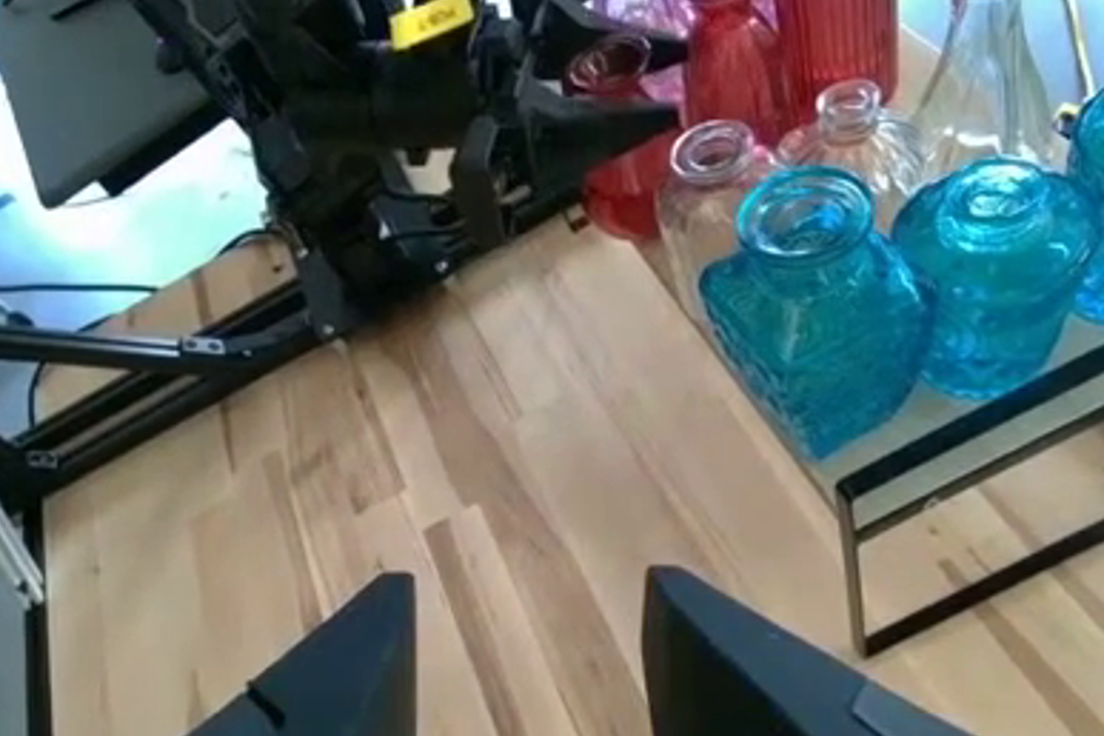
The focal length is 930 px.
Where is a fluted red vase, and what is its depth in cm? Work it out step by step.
Location: (845, 38)
Endpoints: (782, 32), (896, 26)
Size in the image = sqrt((896 - 782)**2 + (32 - 26)**2) = 114 px
Actual size ~ 5.8 cm
Distance from the camera = focal length * actual size / size in the image = 930 * 5.8 / 114 = 47.3 cm
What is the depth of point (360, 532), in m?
0.675
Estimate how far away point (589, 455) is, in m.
0.637
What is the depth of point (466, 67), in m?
0.450
